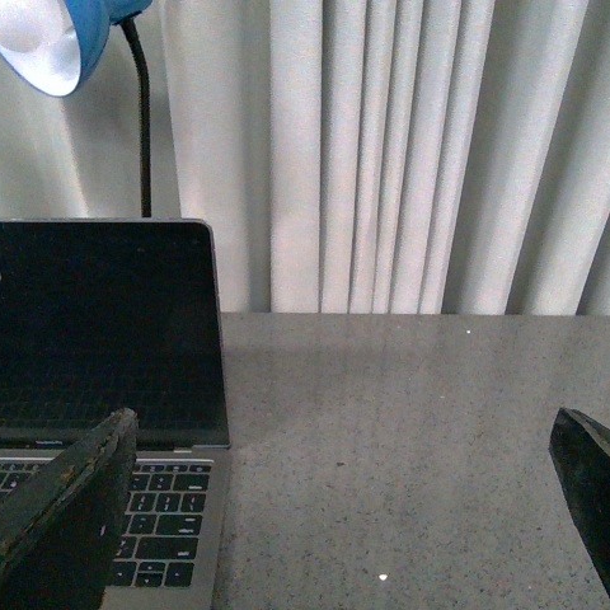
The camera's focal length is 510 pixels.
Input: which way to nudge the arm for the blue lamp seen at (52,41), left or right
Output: Going by the photo, left.
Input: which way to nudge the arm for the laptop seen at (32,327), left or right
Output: Going by the photo, left.
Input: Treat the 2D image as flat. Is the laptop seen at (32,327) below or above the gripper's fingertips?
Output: In the 2D image, the laptop seen at (32,327) is above the gripper's fingertips.
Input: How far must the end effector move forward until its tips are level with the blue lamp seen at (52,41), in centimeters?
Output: 32.5 centimeters forward.
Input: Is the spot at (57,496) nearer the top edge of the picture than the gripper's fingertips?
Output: No.
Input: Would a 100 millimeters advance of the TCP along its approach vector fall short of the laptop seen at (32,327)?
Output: yes
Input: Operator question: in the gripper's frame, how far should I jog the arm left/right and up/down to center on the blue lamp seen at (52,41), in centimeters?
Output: Move the gripper 18.0 centimeters left and 5.7 centimeters up.
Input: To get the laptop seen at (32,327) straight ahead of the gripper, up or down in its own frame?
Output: To aim directly at the laptop seen at (32,327), the end effector must shift, in its own frame, down.
